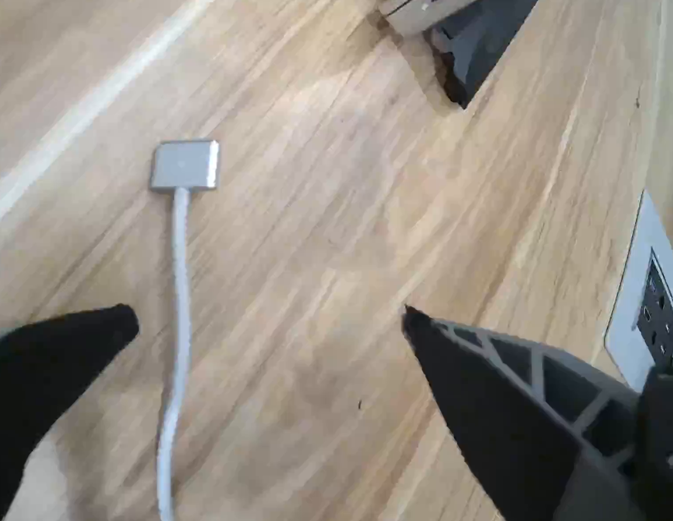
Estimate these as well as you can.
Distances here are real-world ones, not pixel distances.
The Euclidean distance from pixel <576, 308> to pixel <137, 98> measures 9 in.
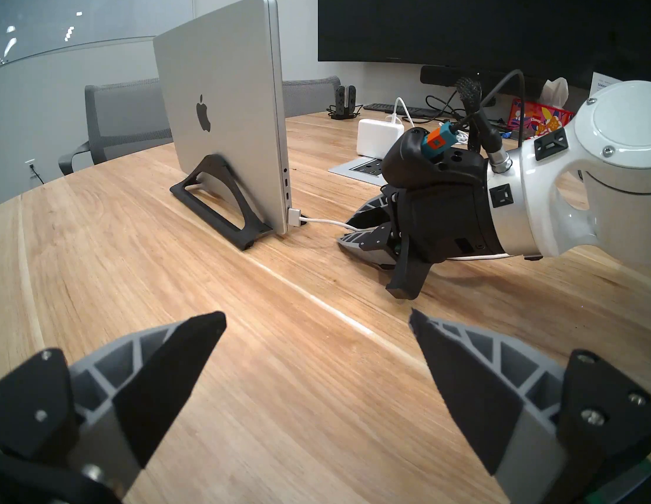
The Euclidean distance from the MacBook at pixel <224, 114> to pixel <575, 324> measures 16 in.
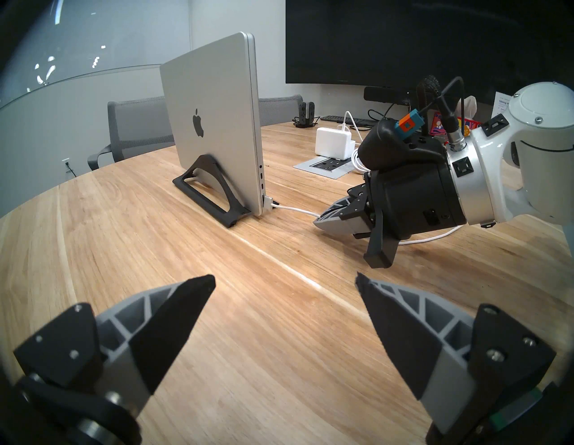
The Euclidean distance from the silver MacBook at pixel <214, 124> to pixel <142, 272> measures 9 in.
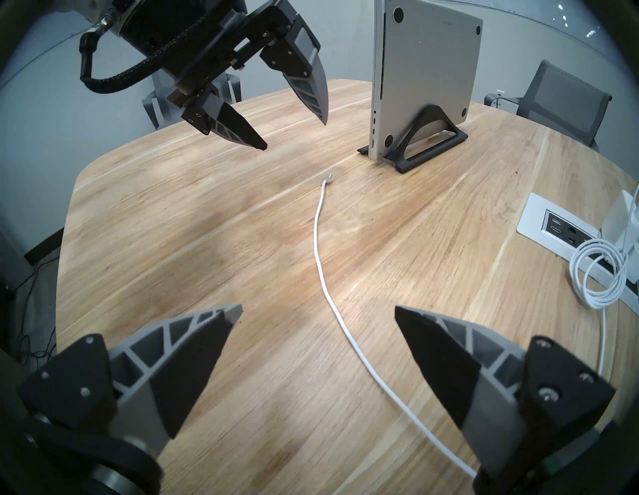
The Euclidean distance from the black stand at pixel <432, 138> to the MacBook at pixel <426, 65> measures 6 in.
